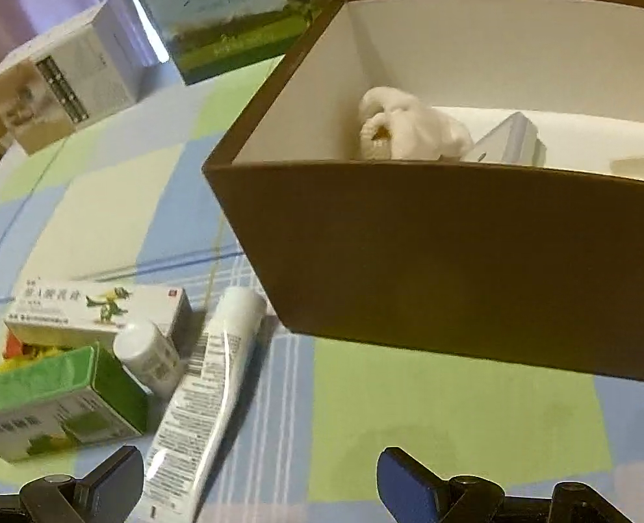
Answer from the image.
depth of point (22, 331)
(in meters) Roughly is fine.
approx. 0.29 m
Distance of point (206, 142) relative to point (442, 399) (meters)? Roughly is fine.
approx. 0.34 m
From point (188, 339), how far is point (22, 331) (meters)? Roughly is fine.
approx. 0.12 m
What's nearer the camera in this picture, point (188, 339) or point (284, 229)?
point (284, 229)
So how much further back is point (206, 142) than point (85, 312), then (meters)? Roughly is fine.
approx. 0.18 m
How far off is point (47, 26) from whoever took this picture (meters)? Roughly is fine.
approx. 1.33 m
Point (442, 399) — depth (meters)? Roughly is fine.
approx. 0.23 m
